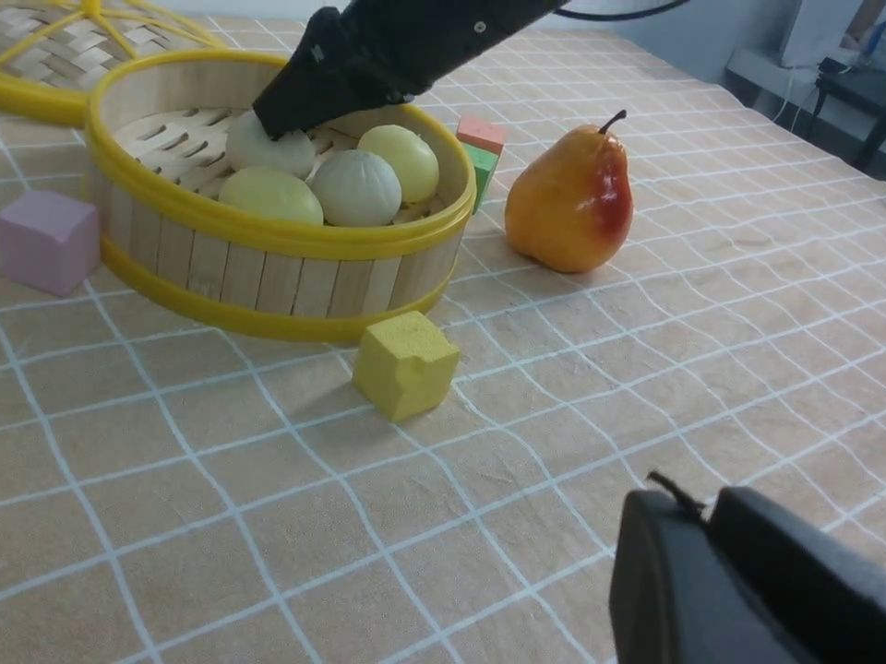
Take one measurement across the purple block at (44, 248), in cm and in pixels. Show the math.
Real size ≈ 4.7 cm
Edges: (32, 287), (62, 196)
Size in the image = √((62 - 32)² + (287 - 196)²) = 96 px
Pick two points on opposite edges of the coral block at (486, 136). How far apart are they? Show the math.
Real size ≈ 3.7 cm
Edges: (458, 126), (504, 143)
Size in the image = √((504 - 458)² + (143 - 126)²) = 49 px
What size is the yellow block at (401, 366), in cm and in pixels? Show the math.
Real size ≈ 4.8 cm
Edges: (369, 399), (438, 330)
Size in the image = √((438 - 369)² + (399 - 330)²) = 98 px
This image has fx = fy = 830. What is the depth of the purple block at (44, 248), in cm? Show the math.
Depth = focal length · real size / size in the image = 830 · 4.7 / 96 = 40.6 cm
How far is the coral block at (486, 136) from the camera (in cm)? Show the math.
Depth = focal length · real size / size in the image = 830 · 3.7 / 49 = 62.7 cm
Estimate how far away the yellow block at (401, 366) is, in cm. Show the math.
Depth = focal length · real size / size in the image = 830 · 4.8 / 98 = 40.7 cm
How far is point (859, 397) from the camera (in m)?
0.530
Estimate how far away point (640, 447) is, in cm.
43.2
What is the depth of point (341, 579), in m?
0.317
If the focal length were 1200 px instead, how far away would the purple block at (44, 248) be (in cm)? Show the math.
Depth = focal length · real size / size in the image = 1200 · 4.7 / 96 = 58.8 cm
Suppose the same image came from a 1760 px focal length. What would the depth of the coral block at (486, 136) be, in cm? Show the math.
Depth = focal length · real size / size in the image = 1760 · 3.7 / 49 = 132.9 cm
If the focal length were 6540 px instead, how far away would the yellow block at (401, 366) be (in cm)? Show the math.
Depth = focal length · real size / size in the image = 6540 · 4.8 / 98 = 320.3 cm
